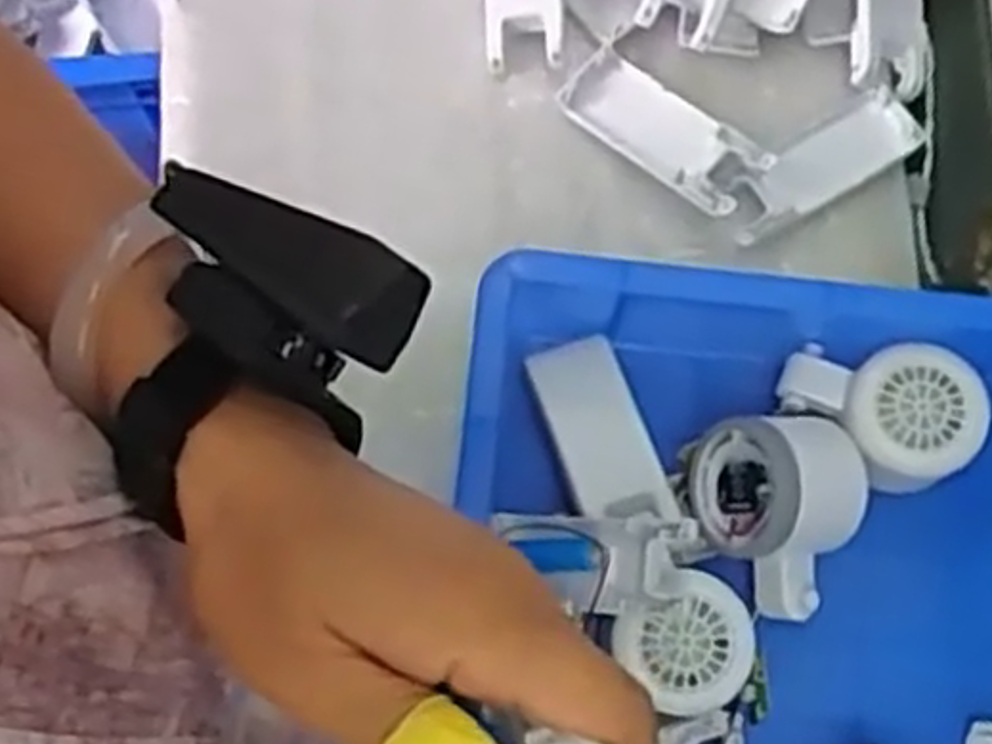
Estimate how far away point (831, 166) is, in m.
0.625
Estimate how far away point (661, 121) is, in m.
0.622
